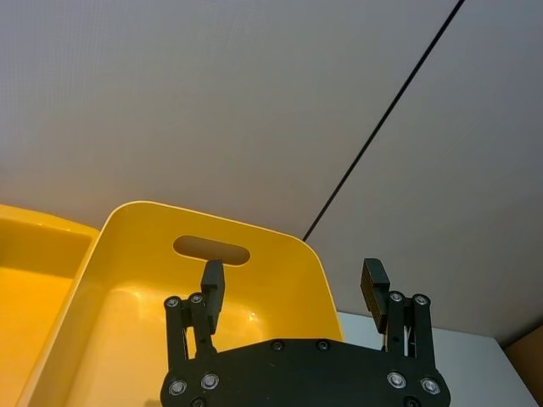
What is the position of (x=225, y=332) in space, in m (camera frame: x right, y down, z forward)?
(-0.053, 0.143, 0.367)

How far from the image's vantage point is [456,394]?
1.495 ft

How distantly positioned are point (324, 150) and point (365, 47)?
88 millimetres

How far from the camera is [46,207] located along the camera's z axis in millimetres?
303

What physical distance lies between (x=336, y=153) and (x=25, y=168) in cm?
26.4

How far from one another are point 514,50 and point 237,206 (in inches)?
10.20

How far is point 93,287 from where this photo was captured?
272 millimetres

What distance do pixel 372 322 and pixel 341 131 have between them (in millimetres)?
319

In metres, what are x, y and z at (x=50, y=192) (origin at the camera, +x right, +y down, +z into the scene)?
(-0.198, -0.009, 0.294)

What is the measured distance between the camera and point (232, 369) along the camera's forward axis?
113mm

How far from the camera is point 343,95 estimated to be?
0.262 meters

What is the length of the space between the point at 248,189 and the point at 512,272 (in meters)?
0.383

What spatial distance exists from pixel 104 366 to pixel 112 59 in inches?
10.08

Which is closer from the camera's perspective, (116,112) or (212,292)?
(212,292)

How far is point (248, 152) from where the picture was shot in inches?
11.33

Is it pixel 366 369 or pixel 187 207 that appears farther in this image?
pixel 187 207

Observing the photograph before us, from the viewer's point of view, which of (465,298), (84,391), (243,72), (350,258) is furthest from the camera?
(465,298)

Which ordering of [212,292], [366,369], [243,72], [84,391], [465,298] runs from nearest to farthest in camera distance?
[366,369]
[212,292]
[243,72]
[84,391]
[465,298]

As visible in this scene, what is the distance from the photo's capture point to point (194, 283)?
369 millimetres

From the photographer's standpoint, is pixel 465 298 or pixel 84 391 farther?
pixel 465 298

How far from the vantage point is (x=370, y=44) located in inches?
9.43

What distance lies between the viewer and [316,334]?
1.019 feet

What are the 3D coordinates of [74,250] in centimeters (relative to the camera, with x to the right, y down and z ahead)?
(-18.6, 4.4, 31.0)
